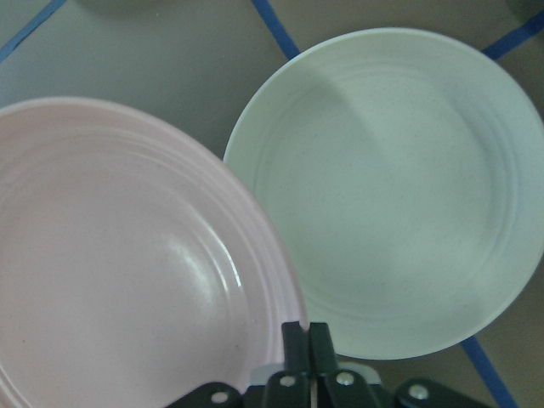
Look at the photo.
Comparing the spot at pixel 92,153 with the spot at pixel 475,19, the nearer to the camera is the spot at pixel 92,153.
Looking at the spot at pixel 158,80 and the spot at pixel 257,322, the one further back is the spot at pixel 158,80.
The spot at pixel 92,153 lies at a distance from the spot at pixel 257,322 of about 10.3 centimetres.
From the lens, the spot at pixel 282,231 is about 27.8 centimetres away.
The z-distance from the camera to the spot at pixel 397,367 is 27.0 centimetres.
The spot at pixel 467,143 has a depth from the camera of 24.7 centimetres.
